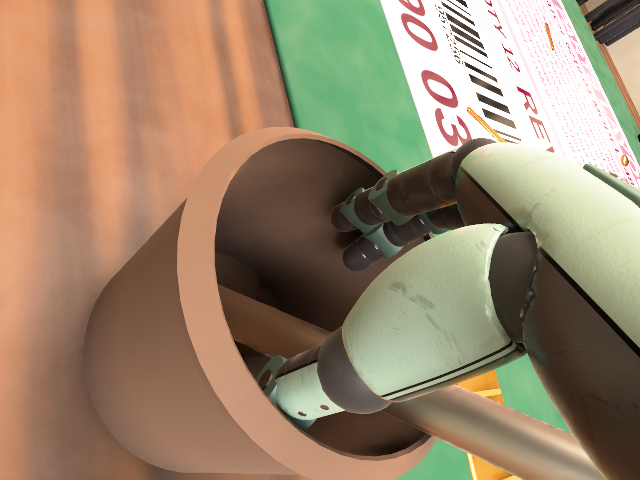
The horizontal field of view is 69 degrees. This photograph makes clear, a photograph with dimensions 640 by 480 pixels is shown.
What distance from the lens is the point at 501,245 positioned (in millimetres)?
78

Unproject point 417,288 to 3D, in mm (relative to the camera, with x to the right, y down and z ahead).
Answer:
(17, 8, 80)

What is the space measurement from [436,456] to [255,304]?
0.566ft

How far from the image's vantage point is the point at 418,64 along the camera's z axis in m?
0.453

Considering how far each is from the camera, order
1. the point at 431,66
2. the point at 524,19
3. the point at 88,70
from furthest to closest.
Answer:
the point at 524,19, the point at 431,66, the point at 88,70

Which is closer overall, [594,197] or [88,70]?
[594,197]

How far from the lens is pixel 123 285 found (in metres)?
0.155

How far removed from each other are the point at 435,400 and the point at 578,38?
1.170 metres

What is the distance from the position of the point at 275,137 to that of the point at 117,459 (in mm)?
132

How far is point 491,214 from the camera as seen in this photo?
0.088 m

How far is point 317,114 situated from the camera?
320 millimetres

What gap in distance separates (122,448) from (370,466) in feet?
0.346

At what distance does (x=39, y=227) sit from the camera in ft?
0.609

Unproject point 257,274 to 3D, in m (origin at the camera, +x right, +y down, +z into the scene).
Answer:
(-0.032, 0.018, 0.240)

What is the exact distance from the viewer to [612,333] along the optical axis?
56 mm

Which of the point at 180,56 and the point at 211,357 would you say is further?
the point at 180,56

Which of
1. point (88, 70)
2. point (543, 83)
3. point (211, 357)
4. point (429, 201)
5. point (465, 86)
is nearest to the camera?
point (211, 357)

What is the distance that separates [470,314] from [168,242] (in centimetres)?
8.5

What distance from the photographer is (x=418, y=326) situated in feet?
0.261

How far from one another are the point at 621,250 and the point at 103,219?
195 millimetres

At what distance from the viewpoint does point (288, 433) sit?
10.8cm

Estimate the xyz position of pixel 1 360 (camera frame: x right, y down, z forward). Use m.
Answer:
(-0.110, 0.042, 0.162)
